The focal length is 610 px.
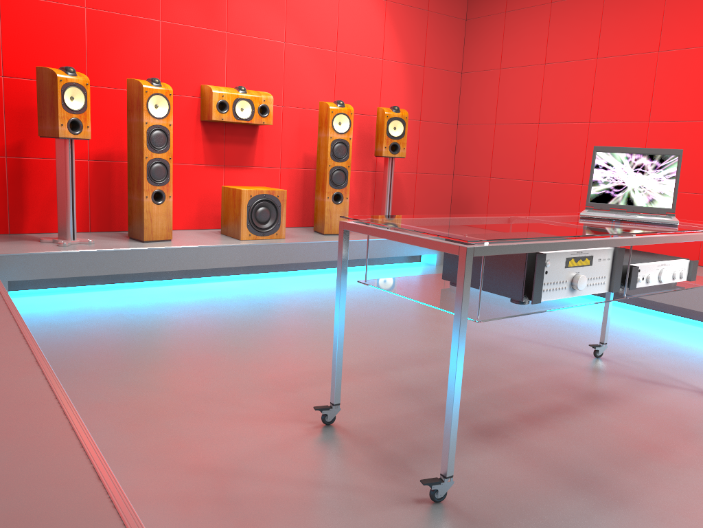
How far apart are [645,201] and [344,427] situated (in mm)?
1536

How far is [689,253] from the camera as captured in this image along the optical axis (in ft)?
14.3

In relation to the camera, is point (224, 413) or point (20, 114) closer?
point (224, 413)

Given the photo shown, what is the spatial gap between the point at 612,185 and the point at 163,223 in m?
2.77

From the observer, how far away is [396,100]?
5.64 meters

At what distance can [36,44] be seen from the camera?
3909mm

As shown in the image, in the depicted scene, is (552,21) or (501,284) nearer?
(501,284)

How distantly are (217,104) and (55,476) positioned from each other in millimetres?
3649

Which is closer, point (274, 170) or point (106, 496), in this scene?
point (106, 496)

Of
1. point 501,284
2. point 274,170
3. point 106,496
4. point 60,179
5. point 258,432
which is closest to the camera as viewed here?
point 106,496

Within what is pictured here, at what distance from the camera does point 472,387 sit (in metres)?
2.42

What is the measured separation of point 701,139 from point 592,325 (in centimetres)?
178

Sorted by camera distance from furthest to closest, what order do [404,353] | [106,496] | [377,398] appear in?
[404,353]
[377,398]
[106,496]

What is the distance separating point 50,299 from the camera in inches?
134

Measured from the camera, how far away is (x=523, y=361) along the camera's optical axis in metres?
2.77

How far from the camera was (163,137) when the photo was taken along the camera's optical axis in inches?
155

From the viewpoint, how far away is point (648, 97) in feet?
14.9

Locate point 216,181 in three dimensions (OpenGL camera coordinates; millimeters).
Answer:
(-1057, 643, -4768)

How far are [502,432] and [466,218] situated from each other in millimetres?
720

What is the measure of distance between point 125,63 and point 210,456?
3362 millimetres

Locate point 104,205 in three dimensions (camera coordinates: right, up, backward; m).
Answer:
(-1.75, 0.41, -4.32)

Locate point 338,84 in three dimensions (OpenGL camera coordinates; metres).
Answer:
(-0.12, 1.55, -5.25)

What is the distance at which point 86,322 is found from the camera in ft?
9.83
